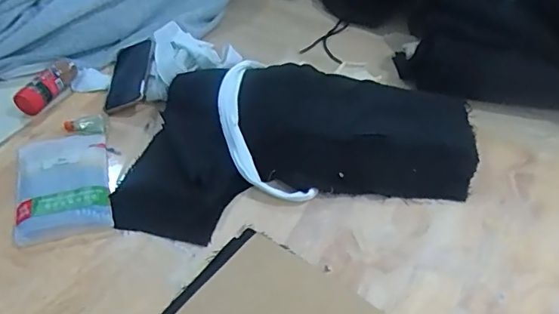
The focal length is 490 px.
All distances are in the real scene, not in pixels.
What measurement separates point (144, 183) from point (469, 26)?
1.768 ft

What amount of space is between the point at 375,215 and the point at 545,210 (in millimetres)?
221

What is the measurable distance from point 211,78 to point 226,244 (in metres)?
0.261

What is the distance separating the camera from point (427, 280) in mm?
555

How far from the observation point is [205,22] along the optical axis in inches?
36.67

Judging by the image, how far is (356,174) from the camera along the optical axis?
63.0cm

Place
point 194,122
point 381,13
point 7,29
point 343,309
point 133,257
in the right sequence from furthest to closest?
point 381,13 → point 7,29 → point 194,122 → point 133,257 → point 343,309

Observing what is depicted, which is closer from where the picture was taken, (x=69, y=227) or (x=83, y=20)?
(x=69, y=227)

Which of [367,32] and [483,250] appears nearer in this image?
[483,250]

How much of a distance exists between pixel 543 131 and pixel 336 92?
33.4cm

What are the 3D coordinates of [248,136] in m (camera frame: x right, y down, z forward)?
(-0.041, -0.027, 0.647)

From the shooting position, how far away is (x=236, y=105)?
674 mm

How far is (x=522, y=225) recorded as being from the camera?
24.09 inches

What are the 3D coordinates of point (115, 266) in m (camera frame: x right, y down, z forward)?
(-0.189, 0.126, 0.568)

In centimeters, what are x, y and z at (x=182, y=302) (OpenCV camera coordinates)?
(-10.5, 15.7, 53.0)

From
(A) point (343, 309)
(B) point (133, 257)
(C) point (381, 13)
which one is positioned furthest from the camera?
(C) point (381, 13)

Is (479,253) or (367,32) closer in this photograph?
(479,253)

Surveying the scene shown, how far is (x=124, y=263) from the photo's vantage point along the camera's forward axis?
0.570 metres

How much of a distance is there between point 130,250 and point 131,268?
2.5cm

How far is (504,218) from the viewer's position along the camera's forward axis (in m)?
0.618

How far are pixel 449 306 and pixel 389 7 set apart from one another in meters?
0.585

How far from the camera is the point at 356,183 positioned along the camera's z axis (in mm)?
631

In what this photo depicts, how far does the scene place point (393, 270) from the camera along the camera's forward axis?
1.844 feet
